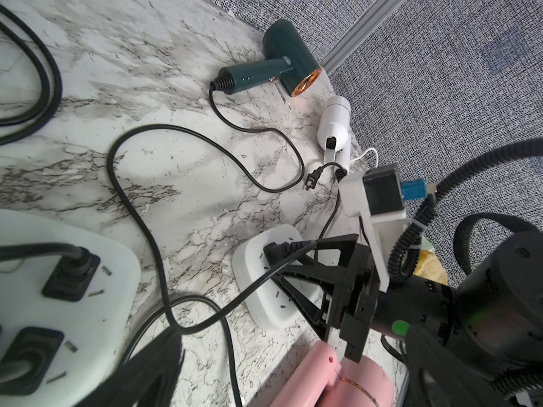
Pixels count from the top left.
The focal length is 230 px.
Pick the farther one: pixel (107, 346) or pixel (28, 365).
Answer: Pixel (107, 346)
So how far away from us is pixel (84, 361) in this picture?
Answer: 0.137 m
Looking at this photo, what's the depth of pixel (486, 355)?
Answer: 0.136 m
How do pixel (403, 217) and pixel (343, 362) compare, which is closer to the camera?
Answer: Pixel (403, 217)
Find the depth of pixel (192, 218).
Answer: 0.239 m
